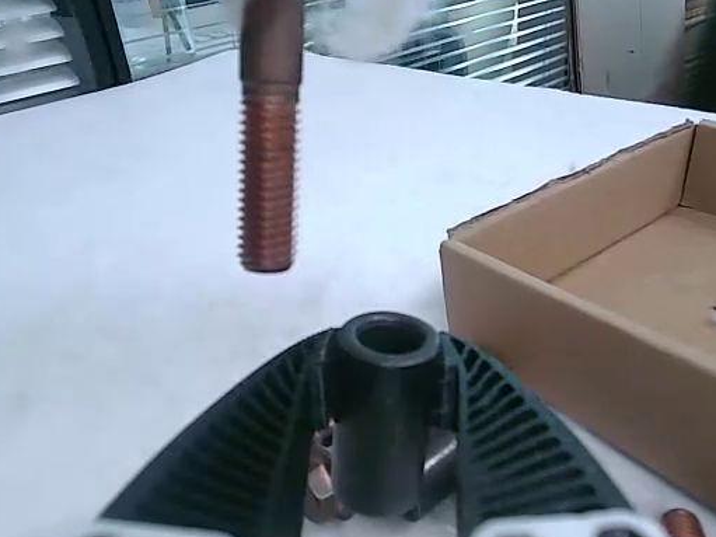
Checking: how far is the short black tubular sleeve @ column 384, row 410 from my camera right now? Approx. 11.4 centimetres.
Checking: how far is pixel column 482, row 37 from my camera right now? Approx. 103.3 centimetres.
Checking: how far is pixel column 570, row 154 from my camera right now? Approx. 38.0 centimetres.
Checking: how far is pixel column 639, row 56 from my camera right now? Approx. 119.5 centimetres.
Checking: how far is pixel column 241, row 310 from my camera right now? Approx. 26.2 centimetres.
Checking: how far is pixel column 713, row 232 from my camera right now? Approx. 27.0 centimetres.
